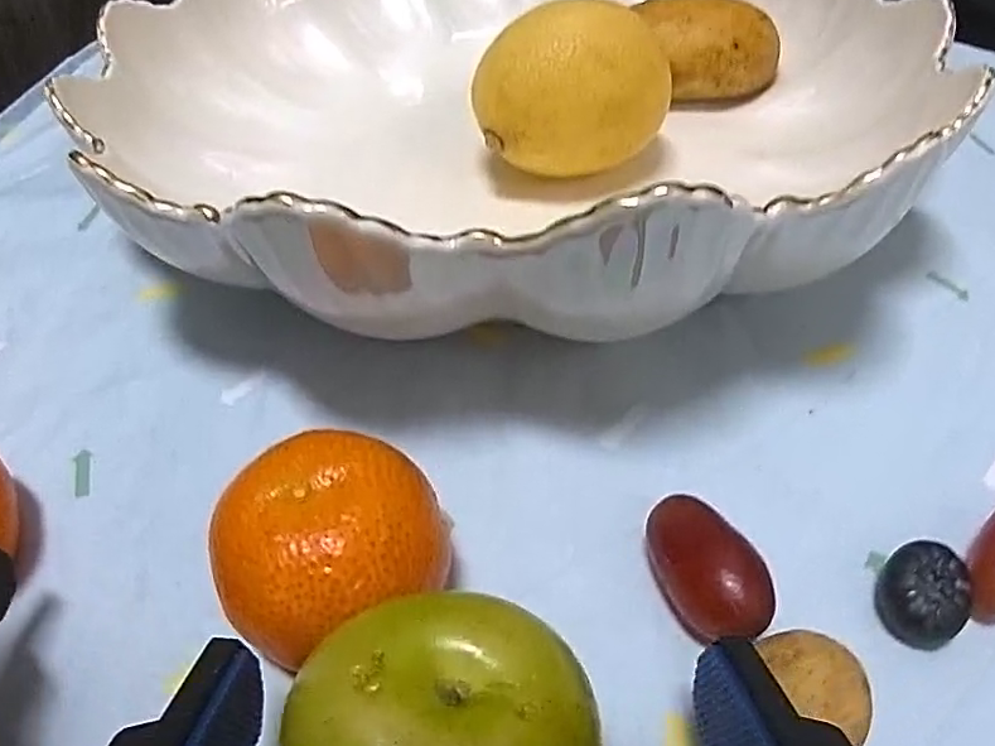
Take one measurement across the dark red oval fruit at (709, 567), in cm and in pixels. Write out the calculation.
True size ≈ 1.9 cm
Opposite edges: (667, 601), (744, 540)
Size in pixels = √((744 - 667)² + (601 - 540)²) = 98 px
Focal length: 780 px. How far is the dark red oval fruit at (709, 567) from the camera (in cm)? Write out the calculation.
Distance from the camera = focal length × true size / size in pixels = 780 × 1.9 / 98 = 15.1 cm
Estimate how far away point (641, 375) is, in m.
0.189
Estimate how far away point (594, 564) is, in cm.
15.7
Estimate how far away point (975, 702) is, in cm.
12.7
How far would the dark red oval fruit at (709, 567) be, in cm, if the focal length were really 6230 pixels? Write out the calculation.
Distance from the camera = focal length × true size / size in pixels = 6230 × 1.9 / 98 = 120.8 cm
